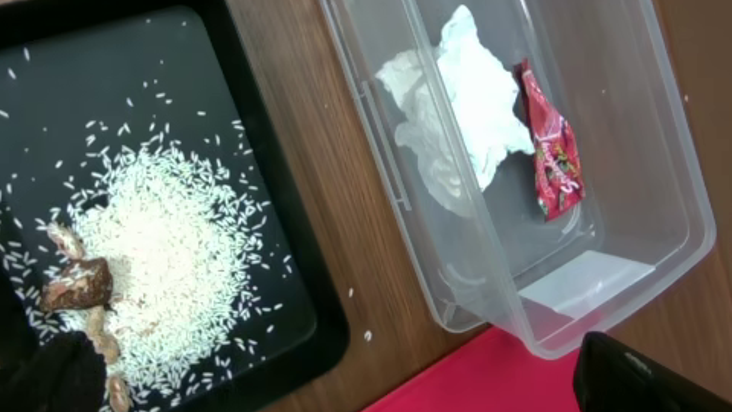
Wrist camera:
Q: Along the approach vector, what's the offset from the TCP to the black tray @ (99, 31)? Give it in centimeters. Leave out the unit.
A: 25.4
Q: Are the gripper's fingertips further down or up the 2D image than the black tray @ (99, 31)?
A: down
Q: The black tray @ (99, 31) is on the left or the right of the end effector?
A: left
